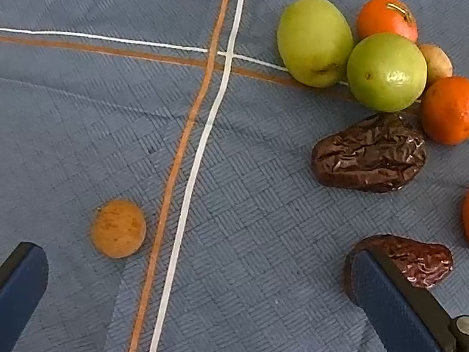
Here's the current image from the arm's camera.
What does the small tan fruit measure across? 24 mm
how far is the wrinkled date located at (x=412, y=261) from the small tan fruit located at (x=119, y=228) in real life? 123 mm
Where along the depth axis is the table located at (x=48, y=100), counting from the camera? 199 mm
